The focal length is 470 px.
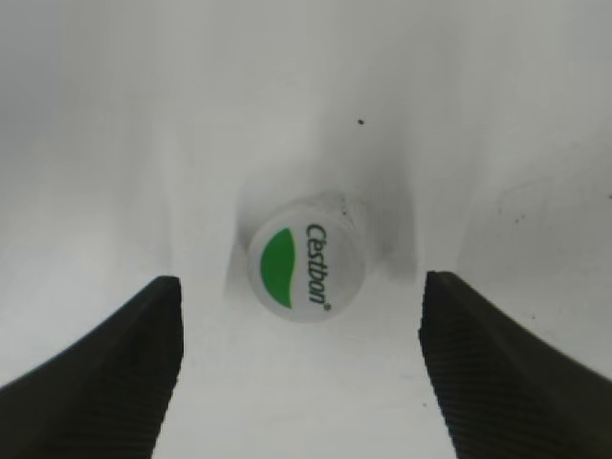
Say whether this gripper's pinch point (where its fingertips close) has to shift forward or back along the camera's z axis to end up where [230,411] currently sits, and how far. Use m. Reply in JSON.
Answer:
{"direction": "forward", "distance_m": 0.020}

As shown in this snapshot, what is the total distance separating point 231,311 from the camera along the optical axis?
13.5cm

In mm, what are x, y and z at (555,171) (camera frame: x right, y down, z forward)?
(64, -10, 123)

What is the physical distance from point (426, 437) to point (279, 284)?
70 millimetres

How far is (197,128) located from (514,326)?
0.090 meters

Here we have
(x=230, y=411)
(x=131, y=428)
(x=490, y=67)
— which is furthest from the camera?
(x=230, y=411)

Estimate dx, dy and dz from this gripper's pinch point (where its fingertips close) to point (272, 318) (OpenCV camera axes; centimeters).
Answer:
(-0.9, 0.5, 1.4)

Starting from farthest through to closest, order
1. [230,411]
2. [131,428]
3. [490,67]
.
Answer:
[230,411], [490,67], [131,428]

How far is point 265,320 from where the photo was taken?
13.5 cm

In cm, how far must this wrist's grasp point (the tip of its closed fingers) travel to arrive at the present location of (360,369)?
3.0

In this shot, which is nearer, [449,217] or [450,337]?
[450,337]

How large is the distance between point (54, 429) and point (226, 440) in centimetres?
9.1

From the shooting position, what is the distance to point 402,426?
13.8 centimetres

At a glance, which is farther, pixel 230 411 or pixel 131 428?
pixel 230 411

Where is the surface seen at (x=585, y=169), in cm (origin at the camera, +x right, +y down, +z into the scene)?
(7.1, -1.1, 12.2)

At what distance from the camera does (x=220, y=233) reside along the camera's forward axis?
0.132 meters

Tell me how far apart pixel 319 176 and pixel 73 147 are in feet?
0.225

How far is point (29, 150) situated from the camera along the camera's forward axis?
0.131 metres

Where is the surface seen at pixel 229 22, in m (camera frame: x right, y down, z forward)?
(-0.020, -0.049, 0.122)

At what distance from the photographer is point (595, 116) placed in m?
0.120

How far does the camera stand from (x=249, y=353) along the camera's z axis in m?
0.137

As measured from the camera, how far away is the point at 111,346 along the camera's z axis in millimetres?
84

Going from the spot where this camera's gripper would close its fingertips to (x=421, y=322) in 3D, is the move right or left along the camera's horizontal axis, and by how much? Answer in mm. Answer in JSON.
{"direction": "right", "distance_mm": 31}

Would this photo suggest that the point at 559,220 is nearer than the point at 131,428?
No

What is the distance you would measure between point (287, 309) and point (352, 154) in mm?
44

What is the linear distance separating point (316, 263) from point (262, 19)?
0.064 m

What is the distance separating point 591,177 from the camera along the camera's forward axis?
0.401 feet
